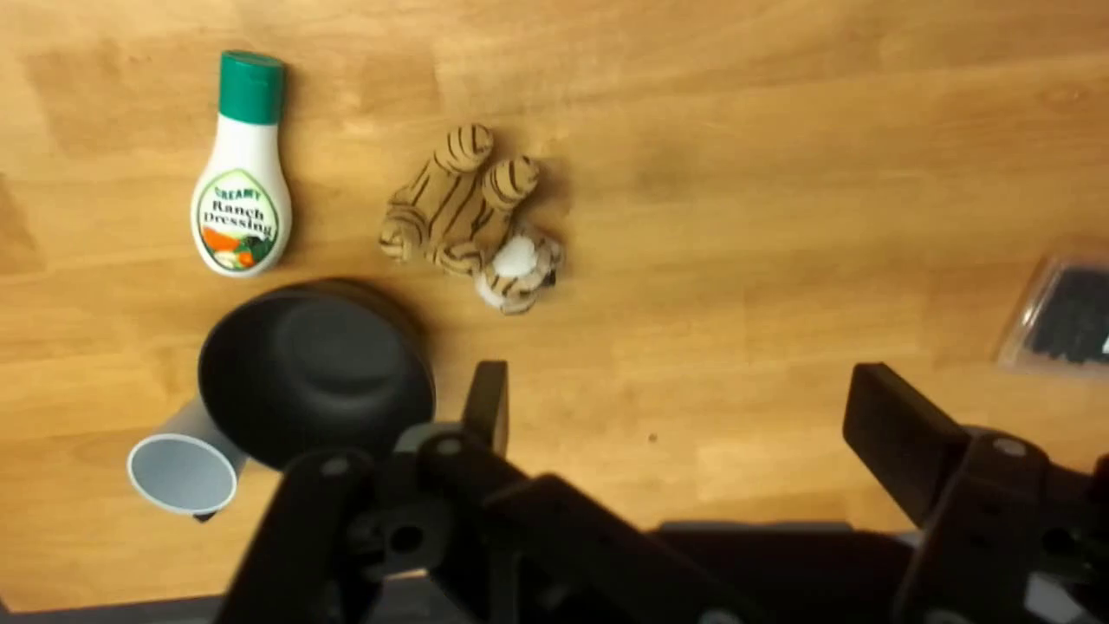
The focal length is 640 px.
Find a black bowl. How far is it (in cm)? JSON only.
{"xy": [314, 375], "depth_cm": 53.3}
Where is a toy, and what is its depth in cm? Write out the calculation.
Position in the image: (452, 224)
Edge pixels: (412, 180), (563, 253)
Size in the image = sqrt((563 - 412)**2 + (253 - 180)**2) = 168 px
True size ~ 11.8 cm
Distance from the camera = focal length * true size / size in the image = 640 * 11.8 / 168 = 45.0 cm
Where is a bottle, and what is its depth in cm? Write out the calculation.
Position in the image: (240, 213)
Edge pixels: (241, 51), (241, 276)
Size in the image = 276 - 51 = 225 px
True size ~ 14.8 cm
Distance from the camera = focal length * true size / size in the image = 640 * 14.8 / 225 = 42.1 cm
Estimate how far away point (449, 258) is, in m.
0.400
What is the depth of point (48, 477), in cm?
58.5
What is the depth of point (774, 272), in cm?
50.1
